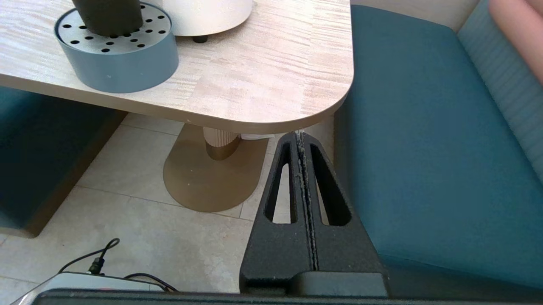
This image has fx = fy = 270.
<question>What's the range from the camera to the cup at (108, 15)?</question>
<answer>~0.273 m</answer>
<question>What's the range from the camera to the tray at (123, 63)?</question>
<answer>~0.274 m</answer>
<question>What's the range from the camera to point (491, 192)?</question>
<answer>~0.657 m</answer>
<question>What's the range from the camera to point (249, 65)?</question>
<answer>~0.355 m</answer>
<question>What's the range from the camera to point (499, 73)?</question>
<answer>~0.924 m</answer>
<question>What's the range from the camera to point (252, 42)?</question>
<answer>~0.392 m</answer>
